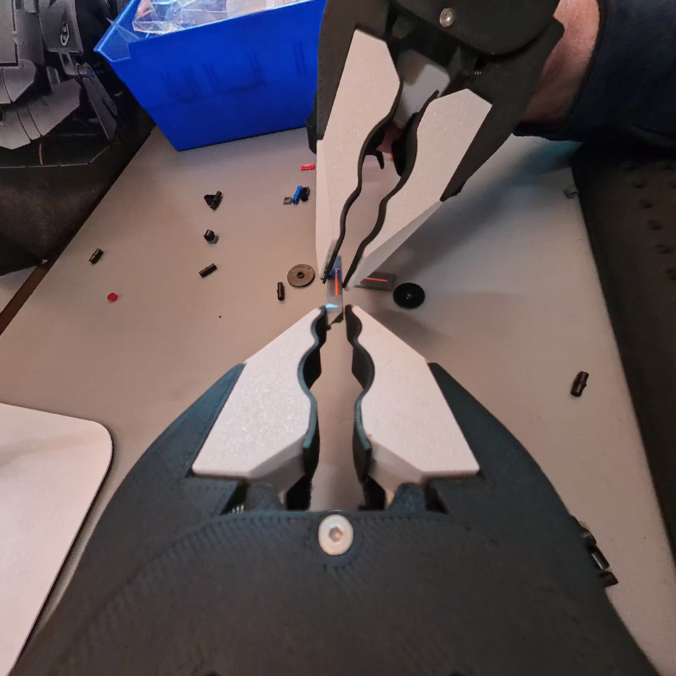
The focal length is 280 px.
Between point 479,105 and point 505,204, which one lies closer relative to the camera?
point 479,105

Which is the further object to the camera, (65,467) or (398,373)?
(65,467)

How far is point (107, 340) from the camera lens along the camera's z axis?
24.4cm

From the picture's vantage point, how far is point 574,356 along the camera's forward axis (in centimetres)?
18.6

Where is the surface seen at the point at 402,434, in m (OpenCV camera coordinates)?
(0.016, 0.024, 0.071)

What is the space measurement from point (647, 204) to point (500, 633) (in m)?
0.296

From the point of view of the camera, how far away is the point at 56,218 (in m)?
0.303

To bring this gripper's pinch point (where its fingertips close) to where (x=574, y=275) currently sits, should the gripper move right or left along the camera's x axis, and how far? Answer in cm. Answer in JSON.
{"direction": "right", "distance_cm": 17.6}

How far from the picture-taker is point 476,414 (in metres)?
0.076

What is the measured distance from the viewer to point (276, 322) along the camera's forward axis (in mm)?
229

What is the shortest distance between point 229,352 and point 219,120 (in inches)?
11.55

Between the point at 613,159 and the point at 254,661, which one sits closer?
the point at 254,661

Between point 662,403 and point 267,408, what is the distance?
0.214 metres

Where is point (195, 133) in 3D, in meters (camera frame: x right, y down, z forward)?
(-0.172, -0.248, 0.344)

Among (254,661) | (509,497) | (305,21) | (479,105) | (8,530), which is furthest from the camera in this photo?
(305,21)

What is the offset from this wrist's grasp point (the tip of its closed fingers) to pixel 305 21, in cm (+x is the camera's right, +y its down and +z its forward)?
(-3.0, -27.4, 10.8)

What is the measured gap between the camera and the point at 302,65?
290mm

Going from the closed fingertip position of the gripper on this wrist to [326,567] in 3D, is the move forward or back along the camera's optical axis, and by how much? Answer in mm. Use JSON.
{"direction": "back", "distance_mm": 106}

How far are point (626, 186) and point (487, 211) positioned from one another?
95 millimetres

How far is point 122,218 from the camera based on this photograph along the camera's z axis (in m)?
0.318

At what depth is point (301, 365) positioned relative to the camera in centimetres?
9.4

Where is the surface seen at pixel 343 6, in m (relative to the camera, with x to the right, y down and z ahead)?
(0.002, -0.131, 0.112)

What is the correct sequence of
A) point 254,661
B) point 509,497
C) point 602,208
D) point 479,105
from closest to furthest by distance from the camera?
point 254,661
point 509,497
point 479,105
point 602,208

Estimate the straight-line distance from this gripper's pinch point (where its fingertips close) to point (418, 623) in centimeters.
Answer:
12.5

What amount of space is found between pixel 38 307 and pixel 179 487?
13.29 inches

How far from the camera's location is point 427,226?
25.2cm

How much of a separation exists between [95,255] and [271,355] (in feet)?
1.004
